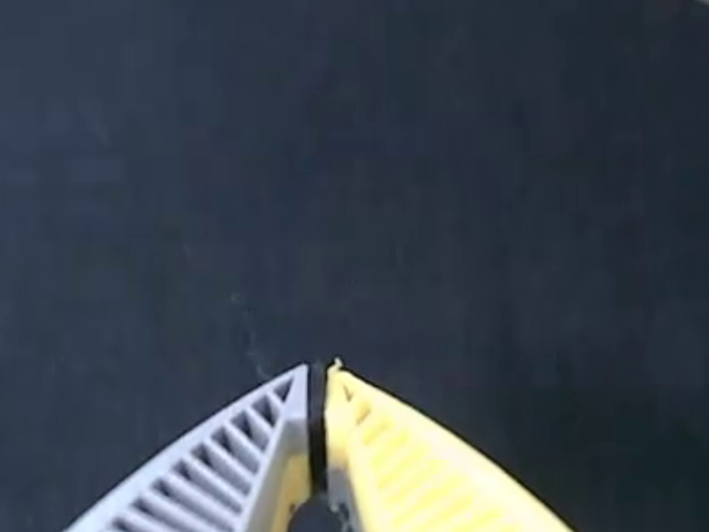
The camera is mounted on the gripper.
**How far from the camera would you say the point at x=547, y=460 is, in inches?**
6.8

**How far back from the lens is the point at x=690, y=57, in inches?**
8.1

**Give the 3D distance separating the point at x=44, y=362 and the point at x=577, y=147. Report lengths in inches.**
5.5

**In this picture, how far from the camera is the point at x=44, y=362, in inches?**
7.8

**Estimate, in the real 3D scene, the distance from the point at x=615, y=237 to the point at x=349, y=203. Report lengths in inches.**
2.5

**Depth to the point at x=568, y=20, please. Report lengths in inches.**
8.5

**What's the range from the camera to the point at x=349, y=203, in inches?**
8.0

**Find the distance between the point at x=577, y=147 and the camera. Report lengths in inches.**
7.9

